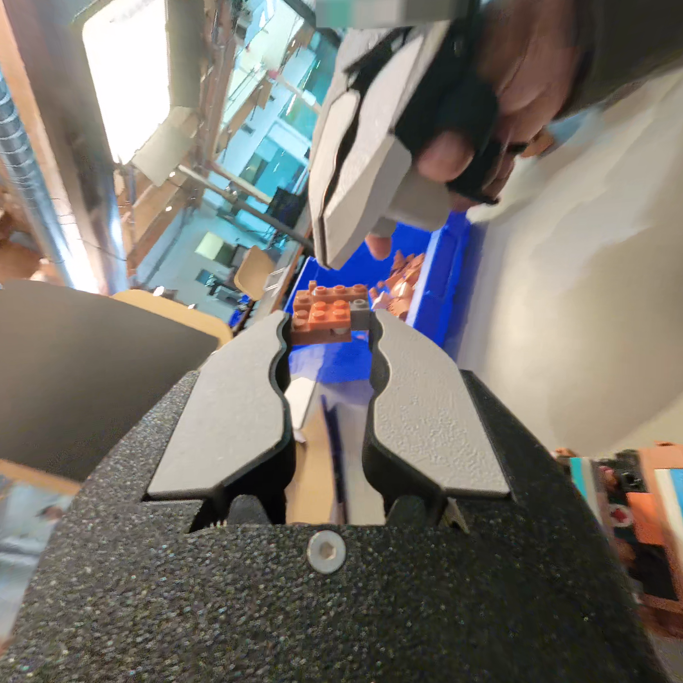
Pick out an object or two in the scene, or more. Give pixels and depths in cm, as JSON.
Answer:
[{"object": "blue bin", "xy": [448, 282], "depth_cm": 29.8}]

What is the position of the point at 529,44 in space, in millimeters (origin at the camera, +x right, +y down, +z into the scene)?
(85, -135, 145)

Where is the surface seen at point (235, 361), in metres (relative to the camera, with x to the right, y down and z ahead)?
(-0.033, 0.006, 0.095)

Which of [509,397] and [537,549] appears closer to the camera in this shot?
[537,549]

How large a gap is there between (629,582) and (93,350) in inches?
26.59

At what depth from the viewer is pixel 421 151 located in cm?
13.5

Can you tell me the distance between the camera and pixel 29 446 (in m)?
0.453

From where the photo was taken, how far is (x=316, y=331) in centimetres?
12.2

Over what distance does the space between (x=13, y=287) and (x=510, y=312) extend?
2.717ft

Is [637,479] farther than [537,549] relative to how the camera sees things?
Yes

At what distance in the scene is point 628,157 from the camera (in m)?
0.232

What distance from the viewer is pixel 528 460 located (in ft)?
0.229

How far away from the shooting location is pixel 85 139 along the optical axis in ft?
8.462

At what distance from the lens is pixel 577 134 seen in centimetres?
28.5

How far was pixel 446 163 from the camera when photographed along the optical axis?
136mm

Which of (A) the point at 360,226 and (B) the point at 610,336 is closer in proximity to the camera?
(A) the point at 360,226

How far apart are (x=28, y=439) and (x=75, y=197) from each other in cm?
397.6

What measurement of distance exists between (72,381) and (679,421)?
69.4cm
